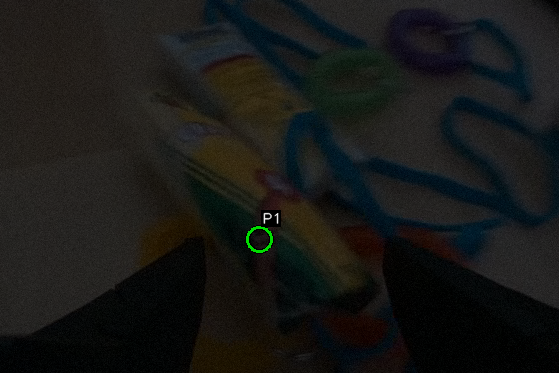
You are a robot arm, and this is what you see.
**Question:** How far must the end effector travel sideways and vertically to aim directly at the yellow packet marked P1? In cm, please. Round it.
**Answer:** 1cm to the left; 1cm up

